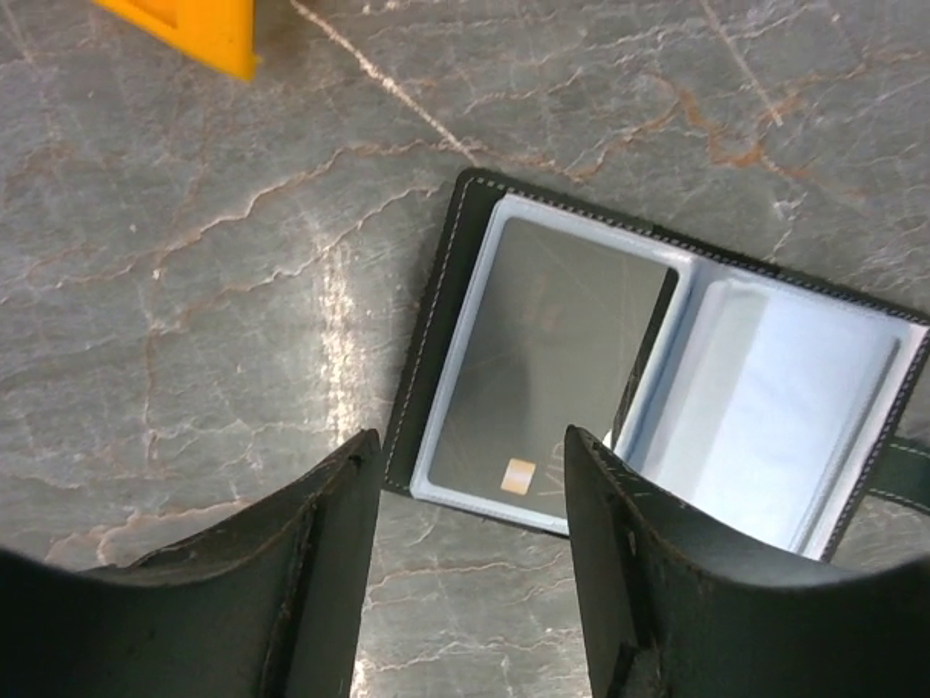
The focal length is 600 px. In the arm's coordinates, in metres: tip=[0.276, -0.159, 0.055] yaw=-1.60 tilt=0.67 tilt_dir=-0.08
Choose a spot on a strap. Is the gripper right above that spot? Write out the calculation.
Strap: pixel (916, 475)
Spot straight below the gripper: (467, 407)
Error right in the picture ≈ 0.153 m
Error up in the picture ≈ -0.027 m
Picture right, in the arm's axes = (cos(yaw), sin(yaw)) = (cos(-1.60), sin(-1.60)) = (-0.029, -1.000)
Picture up, in the arm's axes = (-sin(yaw), cos(yaw)) = (1.000, -0.029)
Move = error right * picture right + error up * picture up = 0.153 * (-0.029, -1.000) + (-0.027) * (1.000, -0.029) = (-0.031, -0.152) m
New position = tip + move = (0.276, -0.159) + (-0.031, -0.152) = (0.245, -0.311) m
Distance to move = sqrt((-0.031)^2 + (-0.152)^2) = 0.155 m
Lined up (within 0.02 m)? 0.155 >= 0.02, so no
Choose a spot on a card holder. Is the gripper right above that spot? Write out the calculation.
Card holder: pixel (750, 383)
Spot straight below the gripper: (467, 407)
Error right in the picture ≈ 0.086 m
Error up in the picture ≈ 0.009 m
Picture right, in the arm's axes = (cos(yaw), sin(yaw)) = (cos(-1.60), sin(-1.60)) = (-0.029, -1.000)
Picture up, in the arm's axes = (-sin(yaw), cos(yaw)) = (1.000, -0.029)
Move = error right * picture right + error up * picture up = 0.086 * (-0.029, -1.000) + 0.009 * (1.000, -0.029) = (0.007, -0.086) m
New position = tip + move = (0.276, -0.159) + (0.007, -0.086) = (0.283, -0.245) m
Distance to move = sqrt(0.007^2 + (-0.086)^2) = 0.086 m
Lined up (within 0.02 m)? 0.086 >= 0.02, so no
